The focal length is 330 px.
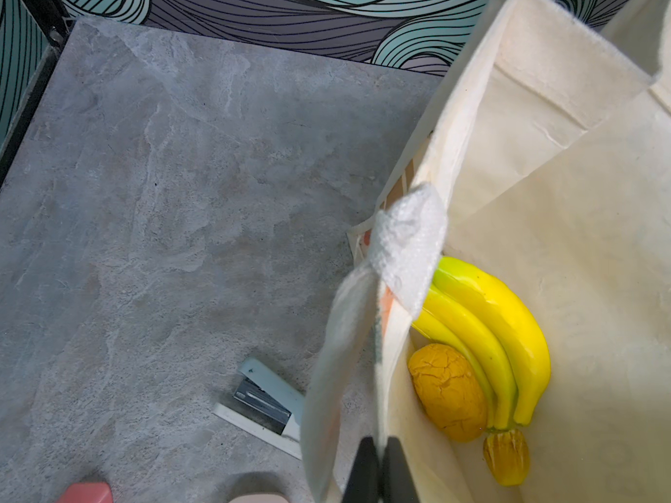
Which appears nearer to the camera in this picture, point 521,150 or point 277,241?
point 521,150

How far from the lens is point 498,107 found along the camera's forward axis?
0.153 m

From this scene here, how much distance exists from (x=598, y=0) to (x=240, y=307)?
0.675 m

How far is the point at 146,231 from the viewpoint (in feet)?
1.230

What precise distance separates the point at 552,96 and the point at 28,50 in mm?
634

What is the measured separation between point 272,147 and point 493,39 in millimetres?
363

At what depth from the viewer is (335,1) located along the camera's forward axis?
19.64 inches

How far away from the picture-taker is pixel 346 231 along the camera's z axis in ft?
1.324

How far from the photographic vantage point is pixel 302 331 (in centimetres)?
34.6

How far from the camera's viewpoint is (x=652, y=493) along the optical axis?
0.204 metres

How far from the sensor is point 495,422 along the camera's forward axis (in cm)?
28.0

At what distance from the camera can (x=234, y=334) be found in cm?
33.8

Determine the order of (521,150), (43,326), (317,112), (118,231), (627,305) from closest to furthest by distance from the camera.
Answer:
(521,150), (627,305), (43,326), (118,231), (317,112)

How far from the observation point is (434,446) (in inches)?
10.96

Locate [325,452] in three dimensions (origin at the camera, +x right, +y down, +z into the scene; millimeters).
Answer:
(-2, 57, 99)

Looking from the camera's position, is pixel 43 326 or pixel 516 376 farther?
pixel 43 326

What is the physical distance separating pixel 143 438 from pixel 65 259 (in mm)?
182

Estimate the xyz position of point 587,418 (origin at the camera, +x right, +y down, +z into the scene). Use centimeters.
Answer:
(20.7, 12.8, 24.1)

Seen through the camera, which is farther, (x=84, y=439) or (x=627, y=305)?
(x=84, y=439)

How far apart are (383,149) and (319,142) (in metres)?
0.090

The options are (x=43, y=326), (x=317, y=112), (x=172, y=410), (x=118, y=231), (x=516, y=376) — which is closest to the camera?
(x=516, y=376)

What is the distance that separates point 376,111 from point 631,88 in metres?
0.406

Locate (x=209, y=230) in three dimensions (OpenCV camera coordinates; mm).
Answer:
(-136, -21, 384)
